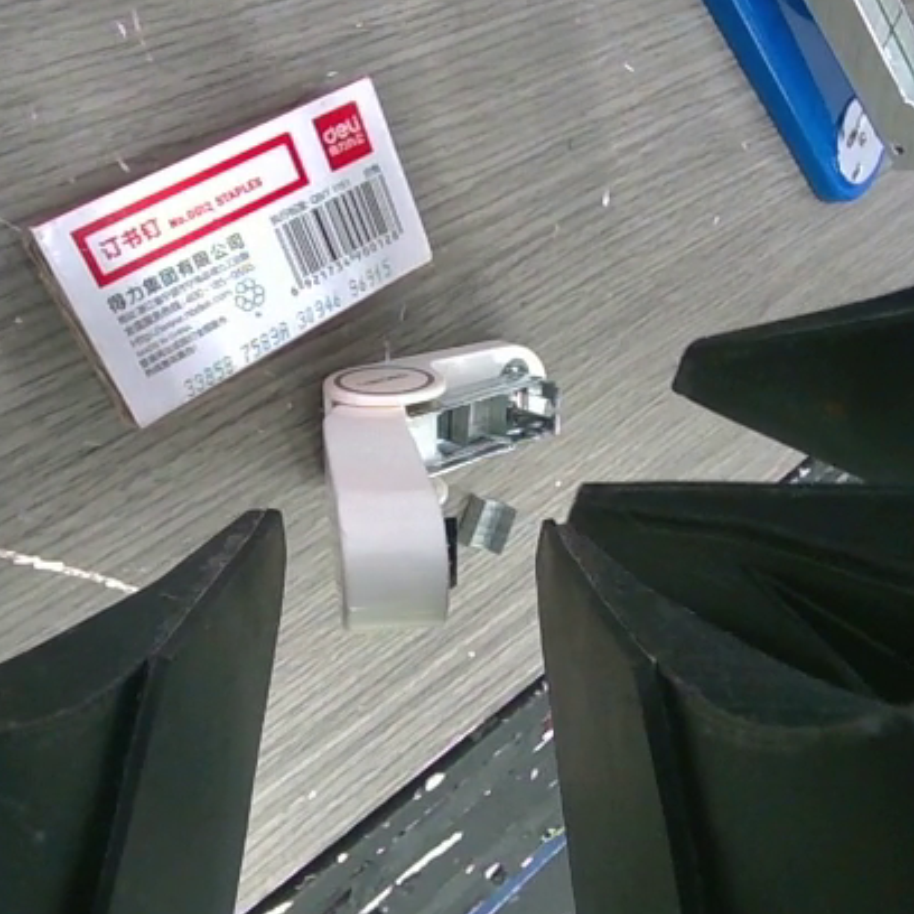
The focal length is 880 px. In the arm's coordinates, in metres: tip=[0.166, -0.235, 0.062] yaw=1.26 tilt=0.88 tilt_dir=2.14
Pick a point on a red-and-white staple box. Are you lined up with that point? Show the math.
Red-and-white staple box: at (229, 260)
Going straight down, the gripper lands at: (264, 463)
Error right in the picture ≈ -0.015 m
Error up in the picture ≈ 0.043 m
Picture right, in the arm's axes = (cos(yaw), sin(yaw)) = (cos(1.26), sin(1.26)) = (0.306, 0.952)
Picture up, in the arm's axes = (-sin(yaw), cos(yaw)) = (-0.952, 0.306)
Move = error right × picture right + error up × picture up = -0.015 × (0.306, 0.952) + 0.043 × (-0.952, 0.306) = (-0.046, -0.001) m
Goal = tip + move = (0.166, -0.235) + (-0.046, -0.001) = (0.120, -0.236) m
Length of the move = √((-0.046)² + (-0.001)²) = 0.046 m
Lined up (within 0.02 m)? 0.046 ≥ 0.02, so no
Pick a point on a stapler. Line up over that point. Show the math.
Stapler: at (800, 25)
Going straight down, the gripper lands at: (264, 463)
Error right in the picture ≈ 0.160 m
Error up in the picture ≈ 0.105 m
Picture right, in the arm's axes = (cos(yaw), sin(yaw)) = (cos(1.26), sin(1.26)) = (0.306, 0.952)
Picture up, in the arm's axes = (-sin(yaw), cos(yaw)) = (-0.952, 0.306)
Move = error right × picture right + error up × picture up = 0.160 × (0.306, 0.952) + 0.105 × (-0.952, 0.306) = (-0.051, 0.184) m
Goal = tip + move = (0.166, -0.235) + (-0.051, 0.184) = (0.115, -0.051) m
Length of the move = √((-0.051)² + 0.184²) = 0.191 m
Lined up already (within 0.02 m)? 0.191 ≥ 0.02, so no
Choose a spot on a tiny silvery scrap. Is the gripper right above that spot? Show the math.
Tiny silvery scrap: at (487, 520)
Going straight down, the gripper lands at: (264, 463)
Error right in the picture ≈ 0.063 m
Error up in the picture ≈ -0.026 m
Picture right, in the arm's axes = (cos(yaw), sin(yaw)) = (cos(1.26), sin(1.26)) = (0.306, 0.952)
Picture up, in the arm's axes = (-sin(yaw), cos(yaw)) = (-0.952, 0.306)
Move = error right × picture right + error up × picture up = 0.063 × (0.306, 0.952) + (-0.026) × (-0.952, 0.306) = (0.044, 0.052) m
Goal = tip + move = (0.166, -0.235) + (0.044, 0.052) = (0.210, -0.183) m
Length of the move = √(0.044² + 0.052²) = 0.068 m
Lined up (within 0.02 m)? 0.068 ≥ 0.02, so no
